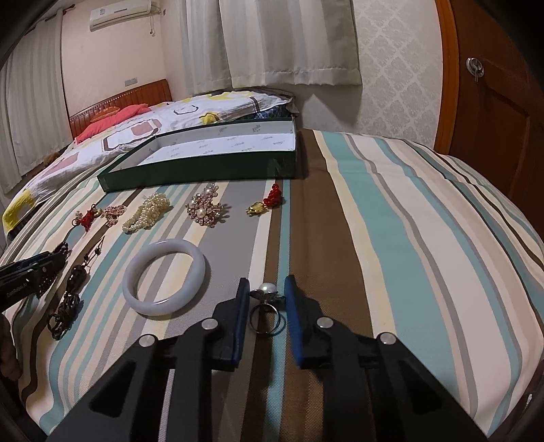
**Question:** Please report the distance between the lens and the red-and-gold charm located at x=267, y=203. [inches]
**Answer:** approximately 7.7 inches

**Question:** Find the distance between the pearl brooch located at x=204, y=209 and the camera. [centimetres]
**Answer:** approximately 18.8 centimetres

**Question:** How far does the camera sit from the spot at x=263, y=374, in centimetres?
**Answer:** approximately 8.9 centimetres

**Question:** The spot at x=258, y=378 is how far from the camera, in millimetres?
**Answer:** approximately 87 millimetres

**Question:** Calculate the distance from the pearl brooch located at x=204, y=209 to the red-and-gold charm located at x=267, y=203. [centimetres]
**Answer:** approximately 5.9 centimetres

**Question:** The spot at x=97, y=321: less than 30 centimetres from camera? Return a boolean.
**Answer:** true

